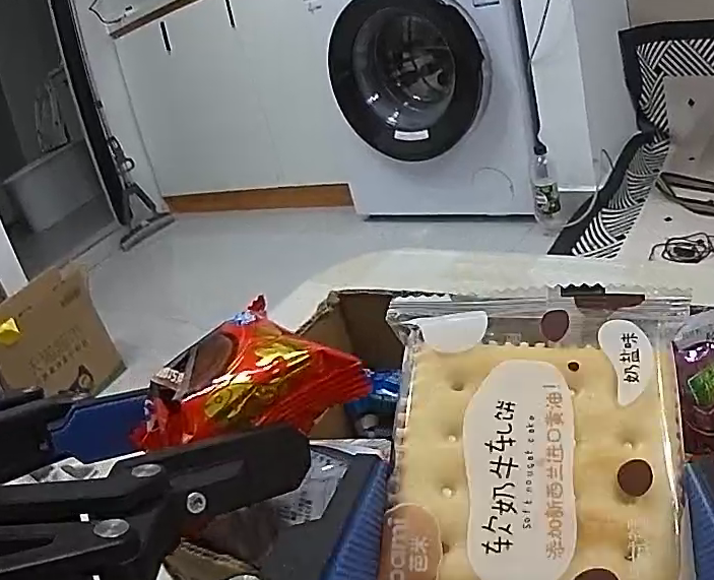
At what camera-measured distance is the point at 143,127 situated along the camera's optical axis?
2715 mm

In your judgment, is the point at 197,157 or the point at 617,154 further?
the point at 197,157

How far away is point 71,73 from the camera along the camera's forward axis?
8.430ft

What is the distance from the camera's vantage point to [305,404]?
18.7cm

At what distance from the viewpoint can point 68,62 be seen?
2.550 m

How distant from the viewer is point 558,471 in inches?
4.17

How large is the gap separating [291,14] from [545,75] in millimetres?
880

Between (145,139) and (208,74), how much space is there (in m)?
0.628

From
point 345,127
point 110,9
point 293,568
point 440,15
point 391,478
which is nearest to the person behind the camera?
point 293,568

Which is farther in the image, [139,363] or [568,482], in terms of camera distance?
[139,363]

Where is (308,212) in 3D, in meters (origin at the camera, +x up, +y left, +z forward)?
(0.287, 0.190, 2.348)

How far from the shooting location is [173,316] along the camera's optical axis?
1888 millimetres

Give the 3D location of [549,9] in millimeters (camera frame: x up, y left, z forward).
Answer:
(728, -455, 1431)

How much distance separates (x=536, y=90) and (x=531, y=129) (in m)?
0.112

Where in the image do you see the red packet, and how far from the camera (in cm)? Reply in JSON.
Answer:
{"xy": [252, 375], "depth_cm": 18.8}

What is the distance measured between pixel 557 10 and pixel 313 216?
1.164 metres

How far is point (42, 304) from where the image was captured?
56.50 inches

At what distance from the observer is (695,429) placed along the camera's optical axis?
0.614 feet
